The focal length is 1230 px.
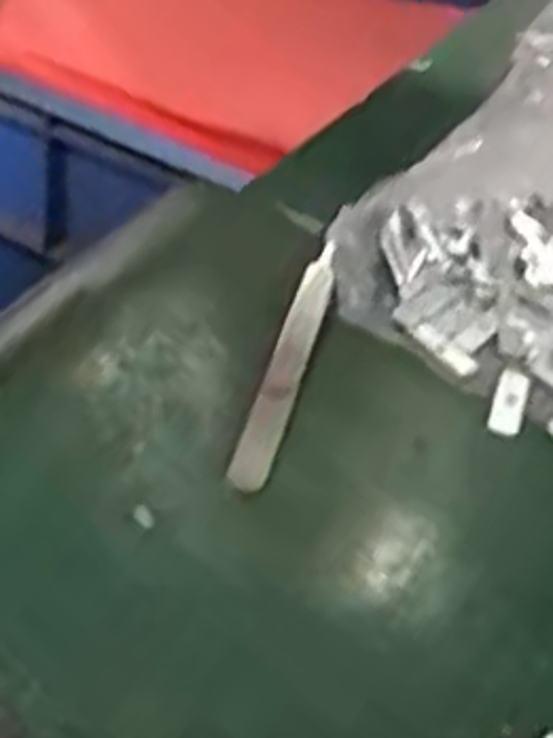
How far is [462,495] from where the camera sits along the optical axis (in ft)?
1.037

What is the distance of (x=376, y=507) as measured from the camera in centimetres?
31.2

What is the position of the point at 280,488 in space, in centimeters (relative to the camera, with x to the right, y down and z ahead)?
(0.1, 2.9, 31.6)

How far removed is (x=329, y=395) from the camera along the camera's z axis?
337 mm

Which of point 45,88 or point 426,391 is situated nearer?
point 426,391

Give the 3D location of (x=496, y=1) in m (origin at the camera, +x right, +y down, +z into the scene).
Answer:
(0.175, -0.289, 0.940)

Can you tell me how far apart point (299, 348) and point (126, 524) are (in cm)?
7.7

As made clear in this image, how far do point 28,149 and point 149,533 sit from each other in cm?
48.9

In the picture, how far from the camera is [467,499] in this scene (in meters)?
0.315

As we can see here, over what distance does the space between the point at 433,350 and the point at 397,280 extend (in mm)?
30

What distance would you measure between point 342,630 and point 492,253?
0.494ft

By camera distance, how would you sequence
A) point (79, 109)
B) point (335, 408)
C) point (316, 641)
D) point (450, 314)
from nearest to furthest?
point (316, 641)
point (335, 408)
point (450, 314)
point (79, 109)

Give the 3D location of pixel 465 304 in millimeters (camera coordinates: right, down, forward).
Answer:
(59, -20, 384)

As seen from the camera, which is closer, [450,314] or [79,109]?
[450,314]

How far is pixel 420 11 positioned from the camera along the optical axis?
0.992 m

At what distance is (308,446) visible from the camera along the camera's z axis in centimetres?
32.5

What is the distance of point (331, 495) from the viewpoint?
1.034 feet

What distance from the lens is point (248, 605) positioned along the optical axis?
0.959ft

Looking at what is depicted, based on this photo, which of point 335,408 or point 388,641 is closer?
point 388,641

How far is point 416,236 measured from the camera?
39.8cm

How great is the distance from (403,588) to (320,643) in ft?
0.080

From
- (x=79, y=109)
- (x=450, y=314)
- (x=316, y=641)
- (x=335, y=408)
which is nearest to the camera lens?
(x=316, y=641)

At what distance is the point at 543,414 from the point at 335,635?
99 millimetres
